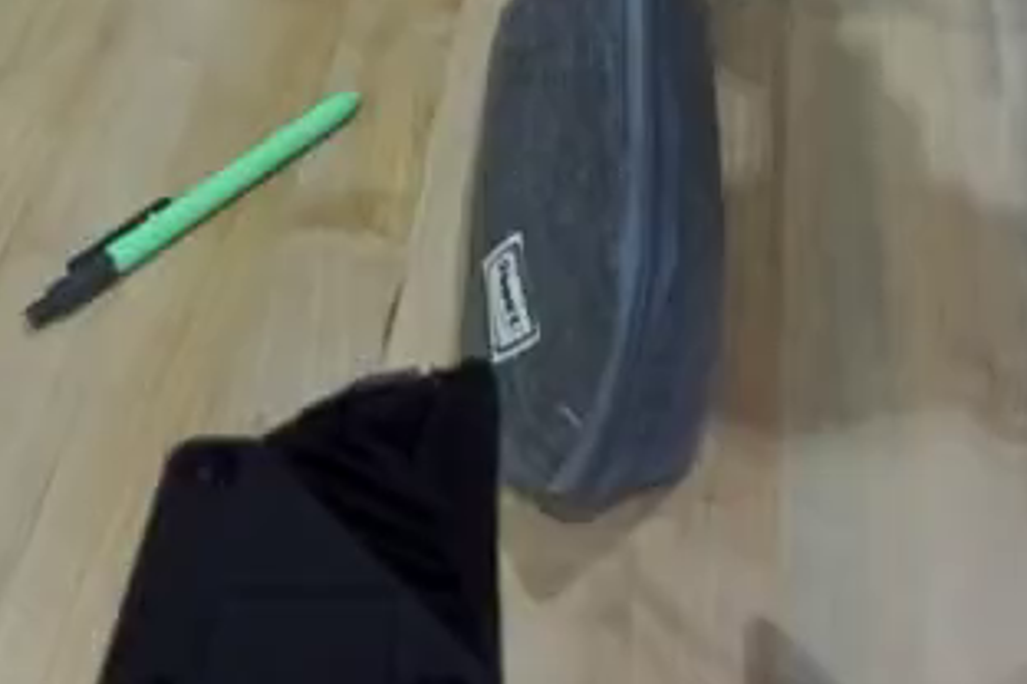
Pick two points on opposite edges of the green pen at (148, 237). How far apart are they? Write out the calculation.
True span: about 14.2 cm
Endpoints: (27, 314), (358, 104)
Span in the image = sqrt((358 - 27)^2 + (314 - 104)^2) = 392 px
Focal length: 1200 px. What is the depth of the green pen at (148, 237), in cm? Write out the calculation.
Distance from the camera = focal length * true span / span in the image = 1200 * 14.2 / 392 = 43.5 cm
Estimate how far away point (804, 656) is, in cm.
36.2
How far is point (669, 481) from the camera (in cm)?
38.0
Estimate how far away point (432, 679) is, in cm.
10.9
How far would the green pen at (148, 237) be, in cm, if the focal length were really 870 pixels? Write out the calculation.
Distance from the camera = focal length * true span / span in the image = 870 * 14.2 / 392 = 31.5 cm
